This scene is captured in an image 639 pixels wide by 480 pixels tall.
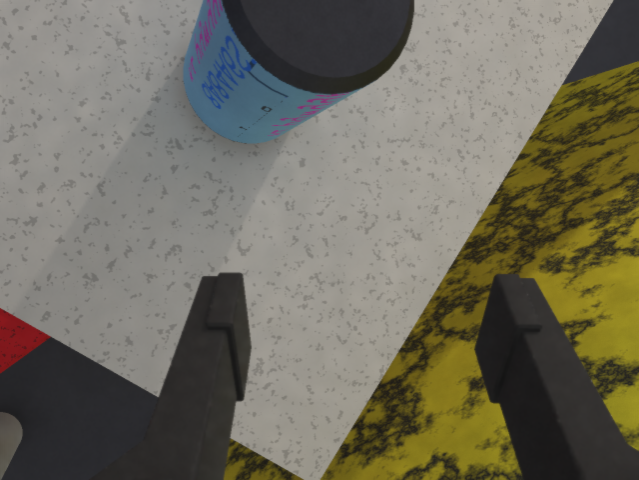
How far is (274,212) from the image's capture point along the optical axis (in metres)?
0.281

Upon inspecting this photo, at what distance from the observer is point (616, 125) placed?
89.4 cm

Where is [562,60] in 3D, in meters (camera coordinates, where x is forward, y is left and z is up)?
(0.346, -0.164, 0.121)

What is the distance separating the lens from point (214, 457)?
0.090 meters

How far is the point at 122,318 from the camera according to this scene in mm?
257

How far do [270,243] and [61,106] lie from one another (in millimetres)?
122

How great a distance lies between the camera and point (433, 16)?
12.25 inches

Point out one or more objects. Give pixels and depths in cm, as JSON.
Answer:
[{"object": "can", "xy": [287, 59], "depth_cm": 15.5}]

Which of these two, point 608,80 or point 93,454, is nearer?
point 93,454

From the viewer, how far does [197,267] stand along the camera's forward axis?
10.57 inches

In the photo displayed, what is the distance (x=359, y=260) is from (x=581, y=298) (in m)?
0.362

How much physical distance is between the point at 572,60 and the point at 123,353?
1.104 feet

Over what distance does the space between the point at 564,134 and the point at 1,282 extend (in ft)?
3.343

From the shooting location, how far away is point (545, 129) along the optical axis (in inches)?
43.39

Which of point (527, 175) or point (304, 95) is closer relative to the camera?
point (304, 95)

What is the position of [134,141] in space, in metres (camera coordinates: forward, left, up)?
(0.256, 0.092, 0.049)

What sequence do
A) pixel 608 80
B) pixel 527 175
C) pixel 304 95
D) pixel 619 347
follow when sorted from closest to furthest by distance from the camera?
pixel 304 95
pixel 619 347
pixel 527 175
pixel 608 80

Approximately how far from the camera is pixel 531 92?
338 mm
